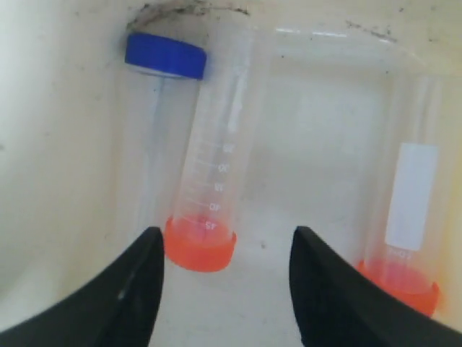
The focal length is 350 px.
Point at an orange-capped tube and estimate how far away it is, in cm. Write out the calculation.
Pixel: (201, 249)
Endpoints: (193, 270), (249, 17)
Span in the image = √((249 − 193)² + (270 − 17)²) = 259 px
Actual span ≈ 11.4 cm
Distance from the camera = focal length × actual span ÷ span in the image = 350 × 11.4 ÷ 259 = 15.4 cm
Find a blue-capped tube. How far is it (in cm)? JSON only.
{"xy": [166, 56], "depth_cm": 14.0}
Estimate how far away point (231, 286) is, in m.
0.187
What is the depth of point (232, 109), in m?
0.167
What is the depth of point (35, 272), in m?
0.132
